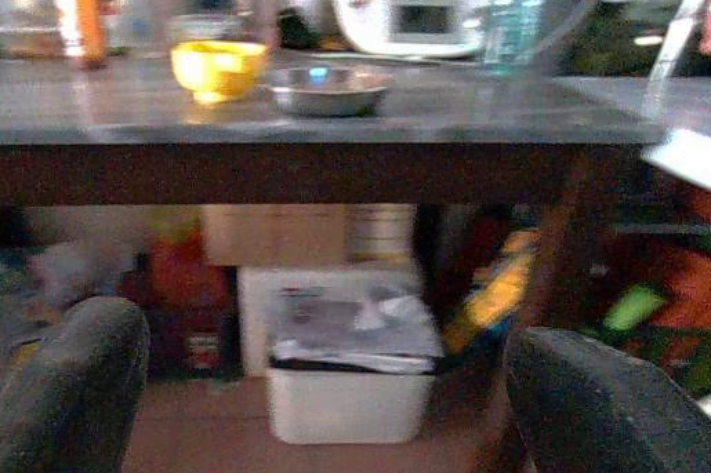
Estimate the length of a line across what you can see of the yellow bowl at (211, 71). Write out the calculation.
True span ≈ 10.5 cm
Endpoints: (174, 71), (260, 71)
Span in the image = 260 - 174 = 86 px
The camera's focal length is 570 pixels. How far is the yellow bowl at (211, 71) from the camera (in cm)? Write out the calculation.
Depth = focal length × true span / span in the image = 570 × 10.5 / 86 = 69.6 cm
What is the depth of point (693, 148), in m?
0.580
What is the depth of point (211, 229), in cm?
115.7
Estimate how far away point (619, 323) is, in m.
1.099
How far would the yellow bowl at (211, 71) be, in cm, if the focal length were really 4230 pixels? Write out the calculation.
Depth = focal length × true span / span in the image = 4230 × 10.5 / 86 = 516.5 cm
